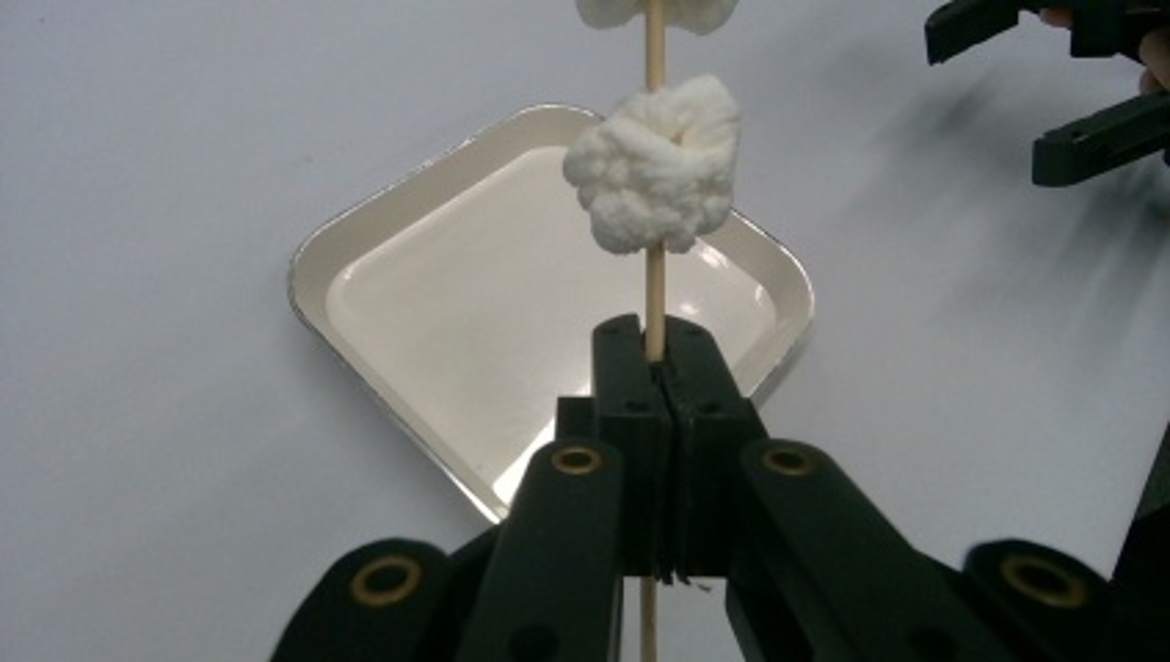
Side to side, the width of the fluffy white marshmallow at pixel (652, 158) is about 0.025 metres.
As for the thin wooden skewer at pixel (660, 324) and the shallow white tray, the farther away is the shallow white tray.
